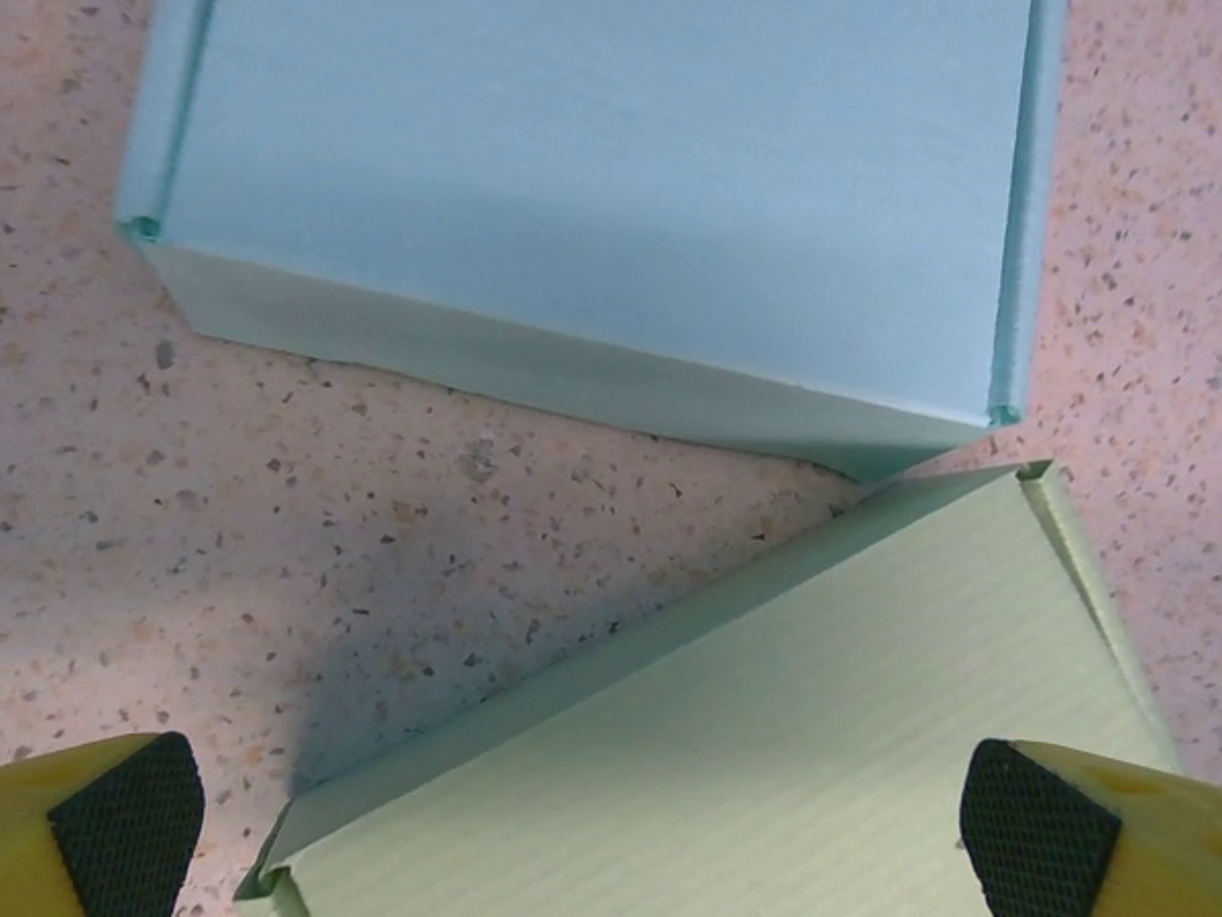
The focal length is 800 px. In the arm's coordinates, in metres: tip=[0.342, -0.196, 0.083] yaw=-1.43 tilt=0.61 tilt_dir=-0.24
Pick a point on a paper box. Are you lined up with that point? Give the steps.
Paper box: at (744, 225)
Where the gripper would land if lowered vertically: (533, 726)
Offset right in the picture ~ 0.035 m
Offset up in the picture ~ 0.082 m
Picture right, in the arm's axes = (cos(yaw), sin(yaw)) = (cos(-1.43), sin(-1.43)) = (0.140, -0.990)
Picture up, in the arm's axes = (-sin(yaw), cos(yaw)) = (0.990, 0.140)
Move = offset right * picture right + offset up * picture up = 0.035 * (0.140, -0.990) + 0.082 * (0.990, 0.140) = (0.086, -0.023) m
Target = tip + move = (0.342, -0.196) + (0.086, -0.023) = (0.428, -0.219) m
Distance to move = sqrt(0.086**2 + (-0.023)**2) = 0.089 m
Lined up (within 0.02 m)? 0.089 >= 0.02, so no
